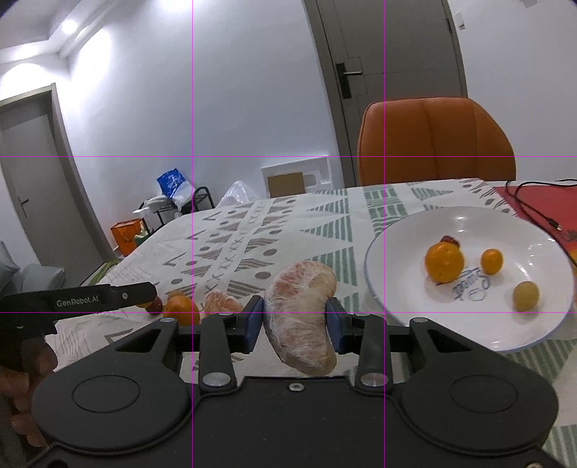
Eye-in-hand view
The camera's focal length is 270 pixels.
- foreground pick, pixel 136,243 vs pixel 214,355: Pixel 214,355
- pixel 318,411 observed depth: 4.7 cm
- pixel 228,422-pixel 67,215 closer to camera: Pixel 228,422
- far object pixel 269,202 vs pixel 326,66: Pixel 326,66
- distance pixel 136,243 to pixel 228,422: 250.2 cm
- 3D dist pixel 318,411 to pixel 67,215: 301.5 cm
